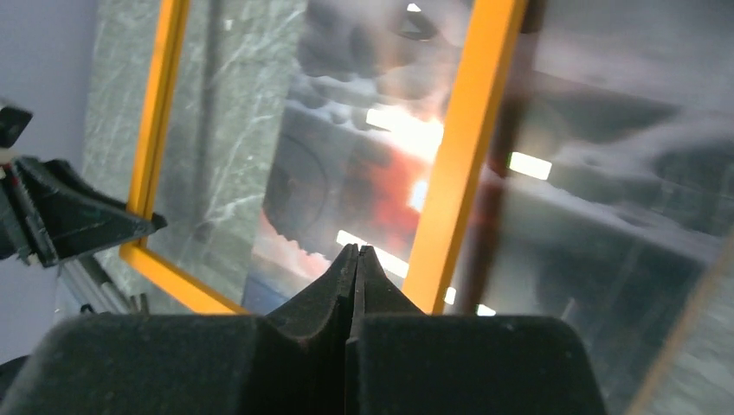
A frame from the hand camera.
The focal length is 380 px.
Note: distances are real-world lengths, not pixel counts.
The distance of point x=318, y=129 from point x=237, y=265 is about 17.3 cm.
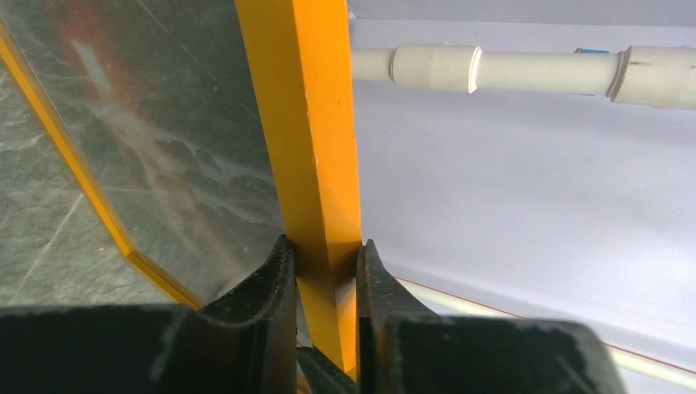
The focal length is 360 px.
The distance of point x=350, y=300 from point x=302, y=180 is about 5.8 cm.
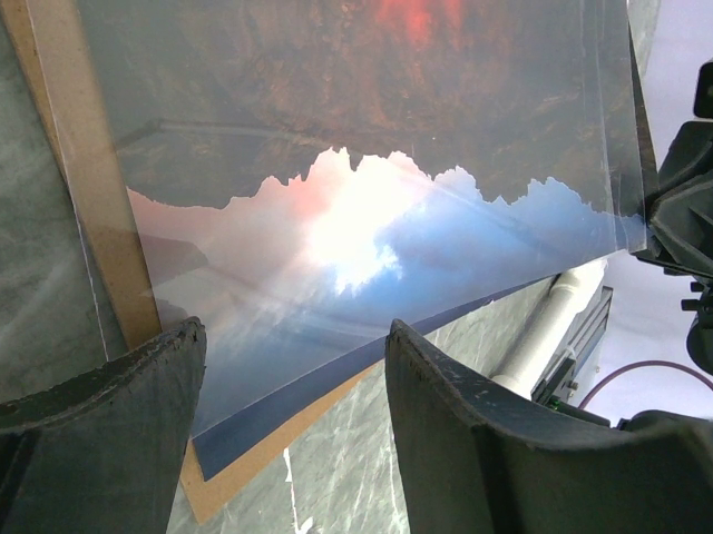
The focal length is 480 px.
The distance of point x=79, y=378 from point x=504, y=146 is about 25.5 cm.
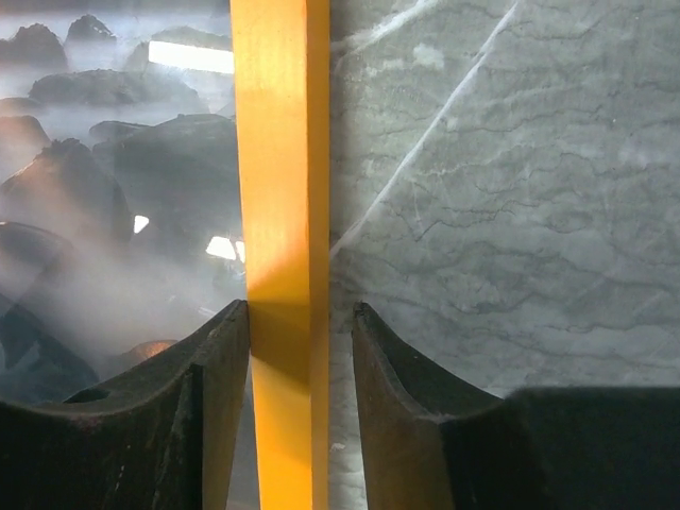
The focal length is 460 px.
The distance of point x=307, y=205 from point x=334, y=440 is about 9.3 cm.
